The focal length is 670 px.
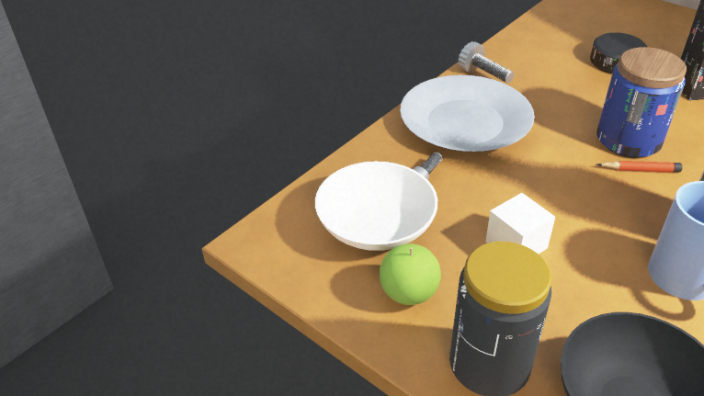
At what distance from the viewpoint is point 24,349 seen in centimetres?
181.5

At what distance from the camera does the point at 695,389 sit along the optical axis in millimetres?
638

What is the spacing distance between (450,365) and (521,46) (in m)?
0.672

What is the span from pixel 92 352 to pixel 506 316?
153.1cm

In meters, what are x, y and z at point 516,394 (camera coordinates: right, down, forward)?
(0.161, 0.192, 0.658)

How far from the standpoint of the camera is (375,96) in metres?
2.700

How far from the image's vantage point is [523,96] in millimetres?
1001

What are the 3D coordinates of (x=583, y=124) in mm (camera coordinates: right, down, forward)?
(340, -108, 983)

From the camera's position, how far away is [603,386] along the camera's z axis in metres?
0.658

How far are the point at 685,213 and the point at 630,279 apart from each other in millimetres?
112

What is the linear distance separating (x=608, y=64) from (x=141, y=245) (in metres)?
1.536

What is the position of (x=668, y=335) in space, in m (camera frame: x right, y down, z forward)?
(0.311, 0.135, 0.661)

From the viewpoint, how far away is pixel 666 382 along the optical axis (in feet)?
2.154

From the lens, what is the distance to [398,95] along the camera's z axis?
270.6cm

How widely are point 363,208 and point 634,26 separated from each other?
0.682 meters

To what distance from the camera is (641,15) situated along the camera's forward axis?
122.9cm

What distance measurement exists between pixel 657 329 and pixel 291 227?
42.5 cm

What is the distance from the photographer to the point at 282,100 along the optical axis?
269.5 cm
